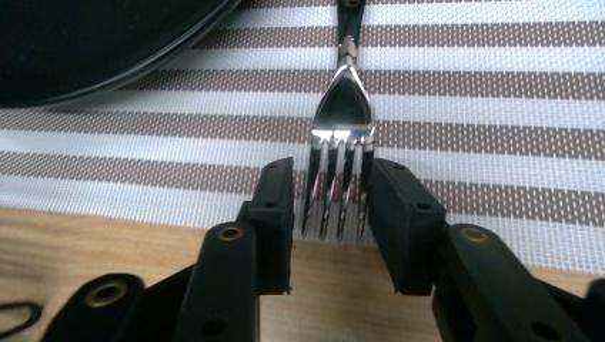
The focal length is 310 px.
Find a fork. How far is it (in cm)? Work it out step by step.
Position in the image: (343, 121)
Endpoints: (316, 116), (372, 121)
Apparent span = √((372 − 316)² + (121 − 116)²) = 56 px
Physical span ≈ 1.8 cm
Depth = focal length × physical span / apparent span = 310 × 1.8 / 56 = 10.0 cm
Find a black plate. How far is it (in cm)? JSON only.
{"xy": [80, 46], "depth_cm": 14.6}
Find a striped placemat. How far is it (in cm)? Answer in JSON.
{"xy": [484, 76], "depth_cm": 12.0}
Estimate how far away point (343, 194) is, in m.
0.098
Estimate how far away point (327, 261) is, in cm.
11.0
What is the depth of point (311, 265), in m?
0.111
